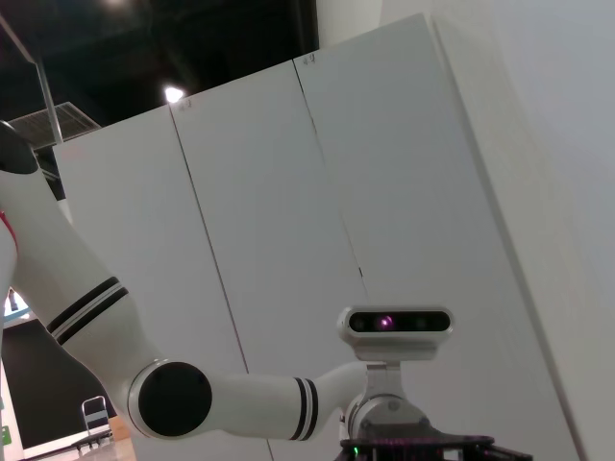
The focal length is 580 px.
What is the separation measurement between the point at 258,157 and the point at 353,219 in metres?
0.320

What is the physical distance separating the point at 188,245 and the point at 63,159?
46.6cm

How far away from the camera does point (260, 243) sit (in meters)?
1.614

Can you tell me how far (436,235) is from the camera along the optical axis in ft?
4.908

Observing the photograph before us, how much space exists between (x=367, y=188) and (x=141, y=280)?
703 mm

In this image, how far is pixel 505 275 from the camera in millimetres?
1450

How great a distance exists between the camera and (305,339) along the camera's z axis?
5.182ft

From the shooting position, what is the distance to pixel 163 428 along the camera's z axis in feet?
1.542

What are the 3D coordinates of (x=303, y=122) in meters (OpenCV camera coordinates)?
(-0.031, -0.302, 1.595)

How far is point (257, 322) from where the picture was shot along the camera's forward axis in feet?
5.272

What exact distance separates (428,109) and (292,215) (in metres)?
0.454

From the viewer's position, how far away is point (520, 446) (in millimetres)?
1439

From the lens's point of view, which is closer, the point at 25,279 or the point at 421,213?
the point at 25,279

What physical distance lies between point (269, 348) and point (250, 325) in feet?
0.272

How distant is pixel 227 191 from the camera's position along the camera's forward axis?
1.639 meters

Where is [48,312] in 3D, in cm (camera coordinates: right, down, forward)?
(-21.6, 6.5, 47.8)

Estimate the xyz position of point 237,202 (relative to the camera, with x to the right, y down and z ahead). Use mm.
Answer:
(-215, -85, 1632)

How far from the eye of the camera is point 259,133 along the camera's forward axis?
162.3 centimetres

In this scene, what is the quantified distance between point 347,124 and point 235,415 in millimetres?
1153

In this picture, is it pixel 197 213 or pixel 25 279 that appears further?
pixel 197 213

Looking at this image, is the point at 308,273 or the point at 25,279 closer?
the point at 25,279
